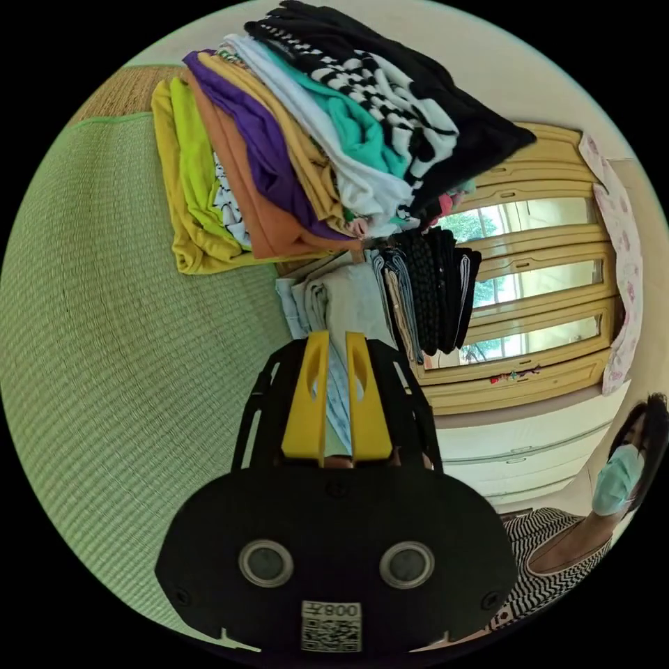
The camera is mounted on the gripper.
What is the distance between the camera and the surface at x=173, y=410? [millimetres] A rough figure will do. Answer in JSON.
Answer:
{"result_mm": 138}
How far is the surface at x=454, y=253 from the surface at x=240, y=382? [millimetres] A rough figure will do. Answer in JSON.
Answer:
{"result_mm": 738}
Check: the surface at x=224, y=244 nearer than 95 millimeters to camera? Answer in JSON.
Answer:
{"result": false}
Any idea how far the surface at x=224, y=244 is from the surface at x=203, y=278? [millimetres] A rough figure will do. Answer in JSON.
Answer:
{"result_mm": 46}
How distant is the surface at x=173, y=410 from the surface at x=182, y=232? [millimetres] A rough figure will do. Answer in JSON.
Answer:
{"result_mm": 173}
